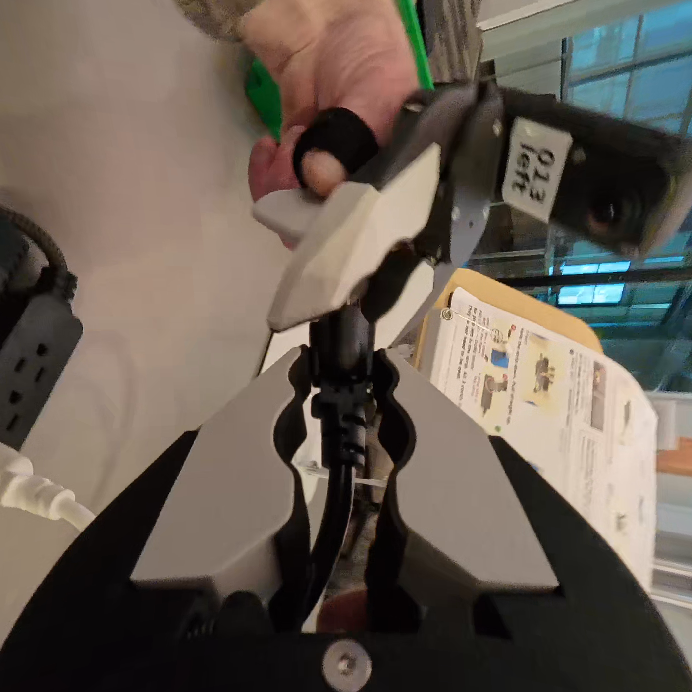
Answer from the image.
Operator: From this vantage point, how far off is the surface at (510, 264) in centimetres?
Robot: roughly 412.8 centimeters
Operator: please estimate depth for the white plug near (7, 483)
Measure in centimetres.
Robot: roughly 18.3 centimeters
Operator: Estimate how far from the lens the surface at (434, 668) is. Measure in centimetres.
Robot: roughly 4.5 centimeters
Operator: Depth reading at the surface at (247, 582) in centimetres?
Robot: roughly 6.2 centimeters
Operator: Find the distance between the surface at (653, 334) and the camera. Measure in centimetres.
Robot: roughly 439.7 centimeters
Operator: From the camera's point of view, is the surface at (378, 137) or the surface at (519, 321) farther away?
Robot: the surface at (519, 321)
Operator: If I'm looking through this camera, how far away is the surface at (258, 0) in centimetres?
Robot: roughly 21.6 centimeters
